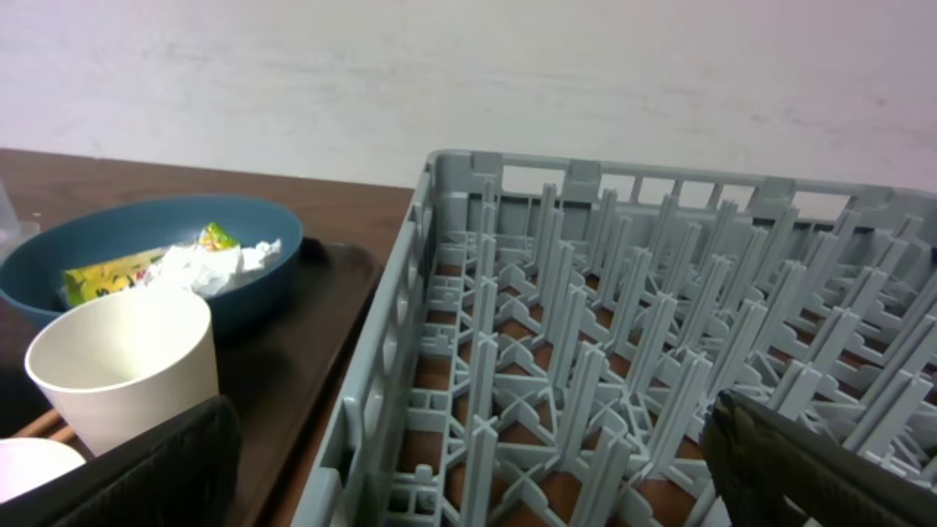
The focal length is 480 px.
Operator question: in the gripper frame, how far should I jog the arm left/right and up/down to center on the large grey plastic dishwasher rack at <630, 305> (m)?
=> Shift 0.119 m to the right and 0.100 m down.
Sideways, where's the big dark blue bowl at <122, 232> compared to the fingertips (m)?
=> Best guess: 0.299 m to the left.
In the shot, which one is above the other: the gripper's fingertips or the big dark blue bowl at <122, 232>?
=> In the shot, the big dark blue bowl at <122, 232> is above the gripper's fingertips.
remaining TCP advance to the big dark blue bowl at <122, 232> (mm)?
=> Something like 308 mm.
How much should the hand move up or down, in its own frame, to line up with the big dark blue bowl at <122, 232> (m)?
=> For the arm to point straight at the big dark blue bowl at <122, 232>, its up/down shift in the tool frame is 0.075 m down.
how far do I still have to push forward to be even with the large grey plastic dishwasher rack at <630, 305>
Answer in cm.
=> Approximately 22.9 cm.
